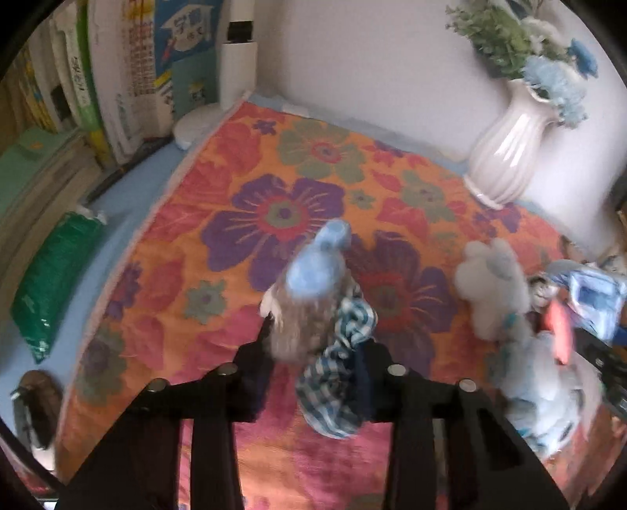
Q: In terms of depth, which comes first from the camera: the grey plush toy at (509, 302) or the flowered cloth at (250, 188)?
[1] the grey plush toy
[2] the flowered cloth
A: [1]
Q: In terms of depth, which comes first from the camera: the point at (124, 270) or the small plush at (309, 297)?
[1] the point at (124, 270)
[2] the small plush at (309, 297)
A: [2]
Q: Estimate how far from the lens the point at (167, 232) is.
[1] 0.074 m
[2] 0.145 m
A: [2]
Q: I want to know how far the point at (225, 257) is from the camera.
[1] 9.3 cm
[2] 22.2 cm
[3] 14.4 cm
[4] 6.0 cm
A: [3]
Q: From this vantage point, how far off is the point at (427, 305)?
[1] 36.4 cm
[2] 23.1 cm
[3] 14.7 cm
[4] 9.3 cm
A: [3]
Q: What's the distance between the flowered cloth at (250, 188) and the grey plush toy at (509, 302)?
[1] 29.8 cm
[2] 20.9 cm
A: [2]
